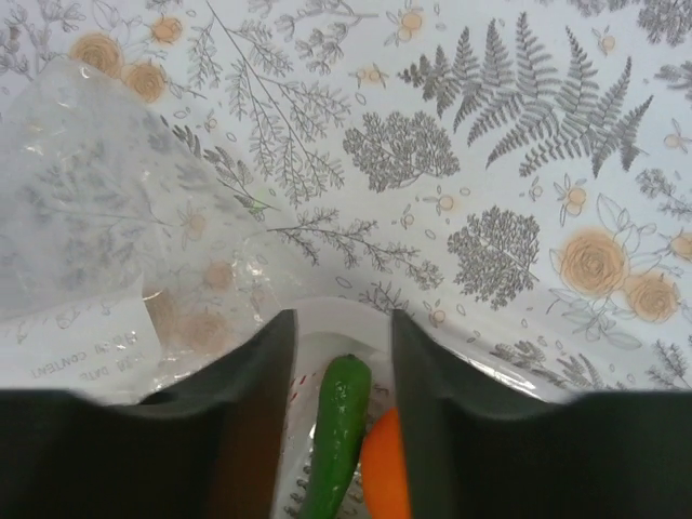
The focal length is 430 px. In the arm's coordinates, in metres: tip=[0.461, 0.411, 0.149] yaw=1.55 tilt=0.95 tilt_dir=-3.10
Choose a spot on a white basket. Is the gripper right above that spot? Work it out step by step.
White basket: at (337, 327)
Going straight down, the gripper lands at: (361, 308)
Error right in the picture ≈ -0.015 m
Error up in the picture ≈ -0.011 m
Picture right, in the arm's axes = (cos(yaw), sin(yaw)) = (cos(1.55), sin(1.55)) = (0.021, 1.000)
Picture up, in the arm's axes = (-sin(yaw), cos(yaw)) = (-1.000, 0.021)
Move = error right * picture right + error up * picture up = -0.015 * (0.021, 1.000) + (-0.011) * (-1.000, 0.021) = (0.011, -0.015) m
Target = tip + move = (0.461, 0.411) + (0.011, -0.015) = (0.472, 0.396) m
Distance to move = sqrt(0.011^2 + (-0.015)^2) = 0.019 m
Lined up (within 0.02 m)? 0.019 < 0.02, so yes
